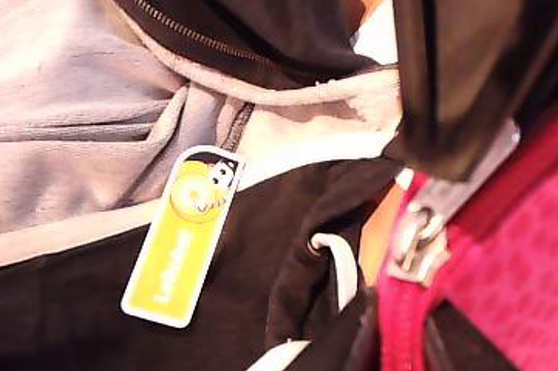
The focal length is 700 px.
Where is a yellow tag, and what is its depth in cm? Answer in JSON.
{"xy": [163, 292], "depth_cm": 37.0}
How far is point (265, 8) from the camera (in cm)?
38.7
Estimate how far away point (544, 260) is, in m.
0.137
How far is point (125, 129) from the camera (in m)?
0.383
